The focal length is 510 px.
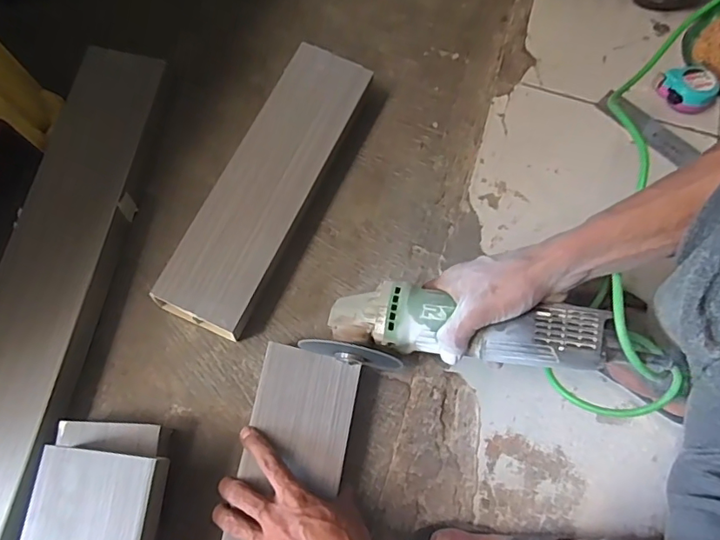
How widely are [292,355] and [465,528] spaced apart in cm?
24.7

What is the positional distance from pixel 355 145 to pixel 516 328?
338 millimetres

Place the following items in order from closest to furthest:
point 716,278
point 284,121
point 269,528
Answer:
point 716,278 → point 269,528 → point 284,121

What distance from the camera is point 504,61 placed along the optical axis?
751 mm

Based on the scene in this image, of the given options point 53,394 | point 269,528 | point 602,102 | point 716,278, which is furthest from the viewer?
point 602,102

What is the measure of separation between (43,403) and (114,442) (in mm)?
104

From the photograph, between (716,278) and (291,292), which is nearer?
(716,278)

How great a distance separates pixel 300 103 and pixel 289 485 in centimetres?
44.7

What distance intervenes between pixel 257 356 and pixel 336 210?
20.3 centimetres

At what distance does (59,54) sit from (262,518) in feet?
2.229

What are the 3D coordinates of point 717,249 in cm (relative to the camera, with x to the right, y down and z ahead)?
(20.7, -1.1, 32.1)

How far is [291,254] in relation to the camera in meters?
0.612

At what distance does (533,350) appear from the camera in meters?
0.448

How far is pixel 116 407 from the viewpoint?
529 mm

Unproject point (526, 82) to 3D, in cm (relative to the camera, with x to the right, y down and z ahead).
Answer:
(21.8, -24.7, 72.5)

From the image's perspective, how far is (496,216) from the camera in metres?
0.652

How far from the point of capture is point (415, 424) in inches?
22.14

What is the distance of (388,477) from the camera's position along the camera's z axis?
0.540m

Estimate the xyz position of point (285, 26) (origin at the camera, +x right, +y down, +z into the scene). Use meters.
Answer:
(-0.106, -0.334, 0.727)

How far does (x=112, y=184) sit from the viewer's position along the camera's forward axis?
59.9cm

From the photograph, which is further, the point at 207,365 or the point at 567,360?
the point at 207,365

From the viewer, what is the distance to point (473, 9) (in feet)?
2.549

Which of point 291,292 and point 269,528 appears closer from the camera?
point 269,528
